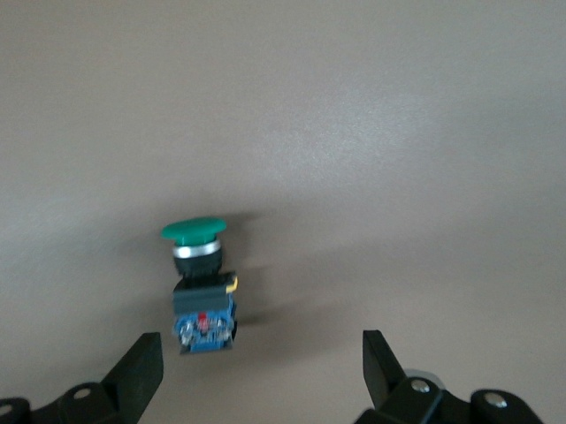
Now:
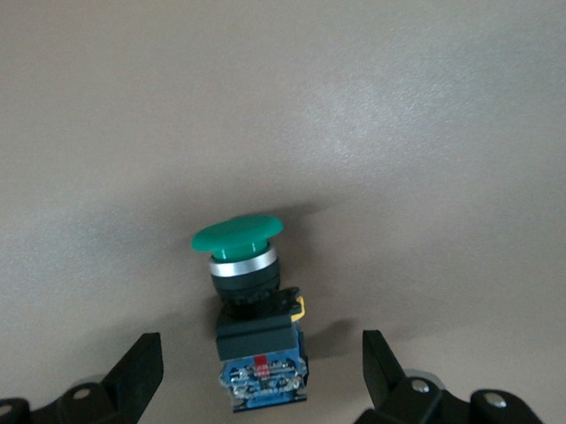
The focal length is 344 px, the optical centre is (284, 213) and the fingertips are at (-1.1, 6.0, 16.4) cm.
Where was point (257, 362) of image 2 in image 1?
[200, 318]
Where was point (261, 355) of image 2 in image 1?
[203, 313]
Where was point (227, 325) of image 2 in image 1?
[181, 291]
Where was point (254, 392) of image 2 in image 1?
[196, 341]
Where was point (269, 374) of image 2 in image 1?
[207, 328]
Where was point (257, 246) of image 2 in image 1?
[207, 237]
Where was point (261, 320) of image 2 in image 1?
[204, 288]
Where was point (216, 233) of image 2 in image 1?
[179, 227]
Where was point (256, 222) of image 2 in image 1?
[208, 221]
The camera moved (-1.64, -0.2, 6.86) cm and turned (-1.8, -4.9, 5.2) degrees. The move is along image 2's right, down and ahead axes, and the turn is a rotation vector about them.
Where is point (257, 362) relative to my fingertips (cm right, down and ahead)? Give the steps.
In image 1: (200, 318)
Lens distortion: small
Without the rotation = (200, 318) rotated by (1.8, 4.9, -5.2) degrees = (240, 310)
Parallax in y = 310 - 362 = -52 px
Pixels from centre = 310 - 213 = 97 px
Depth = (focal length * move down - pixels from centre * move ahead) / parallax = (344 * (-0.2) - 97 * 6.86) / (-52) = (-68.8 - 665.42) / (-52) = -734.22 / (-52) = 14.1 cm
Right of the camera = (x - centre x) * depth / focal length = (257 - 284) * 14.1 / 344 = -1.1 cm
Down from the camera = (y - centre y) * depth / focal length = (362 - 213) * 14.1 / 344 = 6.1 cm
Offset = (right, down, depth) - fingertips = (-1.1, 6.1, 14.1) - (-1.1, 6.0, 16.4) = (0.0, 0.1, -2.3) cm
If I closed now, would that point be between the fingertips? yes
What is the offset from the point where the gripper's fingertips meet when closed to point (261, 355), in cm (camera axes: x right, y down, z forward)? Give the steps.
In image 1: (203, 313)
Lens distortion: small
Without the rotation = (203, 313) rotated by (1.8, 4.9, -5.2) degrees = (243, 305)
Parallax in y = 305 - 355 = -50 px
Pixels from centre = 305 - 213 = 92 px
Depth = (focal length * move down - pixels from centre * move ahead) / parallax = (344 * (-0.2) - 92 * 6.86) / (-50) = (-68.8 - 631.12) / (-50) = -699.92 / (-50) = 14.0 cm
Right of the camera = (x - centre x) * depth / focal length = (261 - 284) * 14.0 / 344 = -0.9 cm
Down from the camera = (y - centre y) * depth / focal length = (355 - 213) * 14.0 / 344 = 5.8 cm
Offset = (right, down, depth) - fingertips = (-0.9, 5.8, 14.0) - (-1.1, 6.0, 16.4) = (0.2, -0.2, -2.4) cm
If I closed now, would that point be between the fingertips? yes
